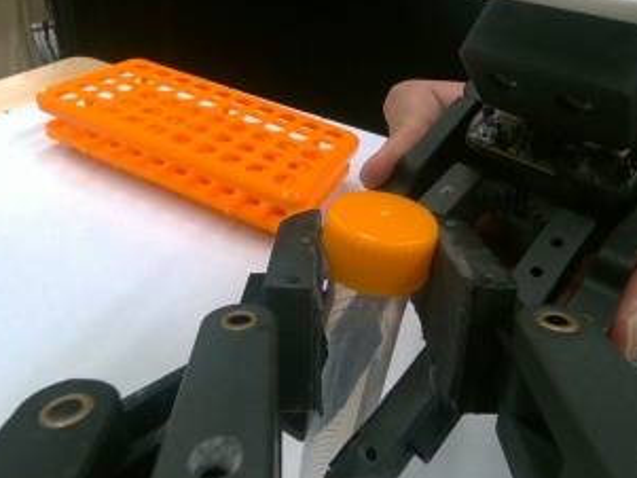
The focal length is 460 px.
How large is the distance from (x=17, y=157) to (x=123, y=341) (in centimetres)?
21.9

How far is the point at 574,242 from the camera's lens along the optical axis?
114 mm

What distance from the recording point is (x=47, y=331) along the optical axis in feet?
0.828

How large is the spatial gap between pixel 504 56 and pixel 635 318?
2.76 inches

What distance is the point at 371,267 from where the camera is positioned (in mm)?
92

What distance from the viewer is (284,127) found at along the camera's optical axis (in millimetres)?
387

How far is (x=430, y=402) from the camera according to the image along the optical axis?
0.114 metres

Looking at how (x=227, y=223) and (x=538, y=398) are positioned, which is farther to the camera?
(x=227, y=223)

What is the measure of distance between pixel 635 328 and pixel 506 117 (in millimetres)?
65

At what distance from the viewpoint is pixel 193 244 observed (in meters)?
0.327

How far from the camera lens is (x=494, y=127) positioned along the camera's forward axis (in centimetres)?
13.2

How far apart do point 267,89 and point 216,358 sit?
1199 millimetres

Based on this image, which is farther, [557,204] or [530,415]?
[557,204]

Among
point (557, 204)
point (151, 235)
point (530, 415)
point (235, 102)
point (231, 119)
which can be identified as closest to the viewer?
point (530, 415)

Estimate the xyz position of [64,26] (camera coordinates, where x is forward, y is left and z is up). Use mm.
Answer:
(1254, 698, 585)

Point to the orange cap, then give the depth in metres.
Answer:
(377, 242), 0.091 metres

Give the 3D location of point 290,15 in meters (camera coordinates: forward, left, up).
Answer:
(1.057, 0.064, 0.515)

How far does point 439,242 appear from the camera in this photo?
0.094 metres

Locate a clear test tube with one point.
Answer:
(354,347)
